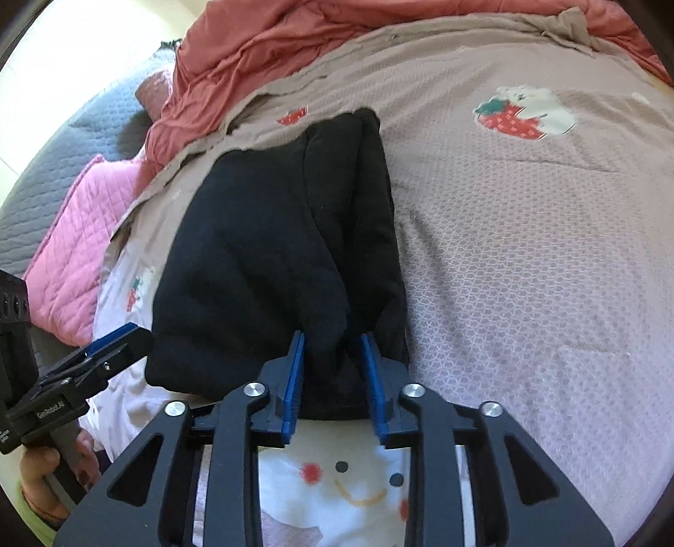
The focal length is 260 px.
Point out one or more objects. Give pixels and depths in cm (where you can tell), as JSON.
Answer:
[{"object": "mauve bedspread", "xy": [528, 250], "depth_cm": 11.7}, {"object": "black folded garment", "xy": [259, 250], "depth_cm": 14.5}, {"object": "rumpled red duvet", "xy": [292, 37]}, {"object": "pink quilted pillow", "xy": [75, 233]}]

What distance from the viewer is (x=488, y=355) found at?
4.17 inches

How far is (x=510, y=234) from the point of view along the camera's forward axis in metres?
0.127

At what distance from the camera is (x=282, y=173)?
0.182 meters

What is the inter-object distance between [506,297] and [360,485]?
0.125 m

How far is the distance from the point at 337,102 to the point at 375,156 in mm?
196

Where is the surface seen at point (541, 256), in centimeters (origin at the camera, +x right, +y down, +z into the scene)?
(11.2, -1.0, 11.1)

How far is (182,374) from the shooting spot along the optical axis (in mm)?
143

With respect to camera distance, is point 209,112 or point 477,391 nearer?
point 477,391

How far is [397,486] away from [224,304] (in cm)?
13.9

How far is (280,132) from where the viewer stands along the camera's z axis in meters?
0.323

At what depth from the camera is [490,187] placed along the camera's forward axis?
14.6 centimetres

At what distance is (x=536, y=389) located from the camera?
0.282ft

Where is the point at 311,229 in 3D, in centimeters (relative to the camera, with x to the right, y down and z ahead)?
(-1.4, -2.4, 14.1)

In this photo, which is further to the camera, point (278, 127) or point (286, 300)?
point (278, 127)

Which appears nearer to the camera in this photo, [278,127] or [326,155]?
[326,155]

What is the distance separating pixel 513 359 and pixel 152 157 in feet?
3.158

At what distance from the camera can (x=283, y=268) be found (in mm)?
134
